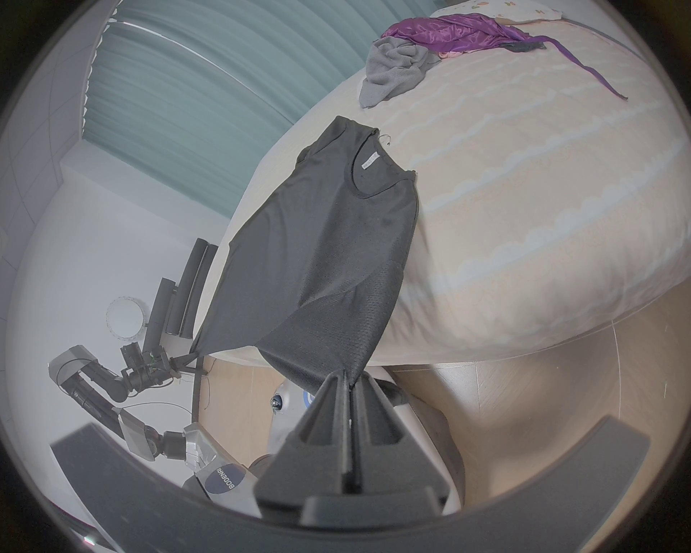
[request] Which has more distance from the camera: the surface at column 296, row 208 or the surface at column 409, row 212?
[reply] the surface at column 296, row 208
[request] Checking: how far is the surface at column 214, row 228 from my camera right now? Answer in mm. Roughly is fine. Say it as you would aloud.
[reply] two thousand two hundred forty millimetres
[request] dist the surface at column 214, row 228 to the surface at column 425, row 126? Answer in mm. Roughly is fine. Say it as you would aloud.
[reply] two thousand eight hundred forty-six millimetres
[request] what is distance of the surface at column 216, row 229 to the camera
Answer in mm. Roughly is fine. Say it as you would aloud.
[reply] two thousand two hundred fifty-six millimetres
